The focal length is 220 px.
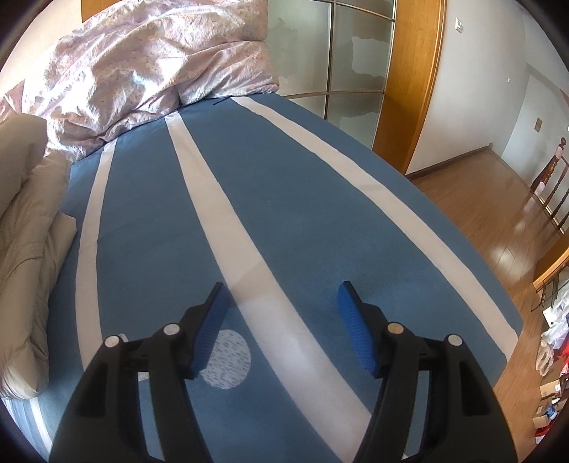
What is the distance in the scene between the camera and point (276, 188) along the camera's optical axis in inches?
6.58

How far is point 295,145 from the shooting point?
0.21m

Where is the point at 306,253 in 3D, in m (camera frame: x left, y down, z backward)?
(-0.013, 0.013, -0.129)

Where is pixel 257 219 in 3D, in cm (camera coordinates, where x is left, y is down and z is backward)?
(1.8, -0.8, -14.7)

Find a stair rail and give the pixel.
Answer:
(551, 185)

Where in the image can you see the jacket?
[28,232]

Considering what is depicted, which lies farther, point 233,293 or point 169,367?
point 233,293

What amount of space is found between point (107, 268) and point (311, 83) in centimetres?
104.6

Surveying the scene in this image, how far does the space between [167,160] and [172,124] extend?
125 millimetres

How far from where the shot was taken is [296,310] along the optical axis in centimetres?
10.8

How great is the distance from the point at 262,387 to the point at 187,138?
0.27 m

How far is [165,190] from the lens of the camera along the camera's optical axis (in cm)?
17.3

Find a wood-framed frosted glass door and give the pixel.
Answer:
[355, 60]

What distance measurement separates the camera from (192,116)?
0.968ft

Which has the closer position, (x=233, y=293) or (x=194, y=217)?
(x=233, y=293)

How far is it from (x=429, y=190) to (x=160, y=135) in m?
1.55

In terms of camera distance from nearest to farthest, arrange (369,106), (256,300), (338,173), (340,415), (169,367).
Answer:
1. (169,367)
2. (340,415)
3. (256,300)
4. (338,173)
5. (369,106)

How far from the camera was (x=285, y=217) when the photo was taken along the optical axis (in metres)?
0.15

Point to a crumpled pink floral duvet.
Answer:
(149,60)

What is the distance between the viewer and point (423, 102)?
0.80 metres

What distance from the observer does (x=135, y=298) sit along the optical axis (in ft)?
0.36
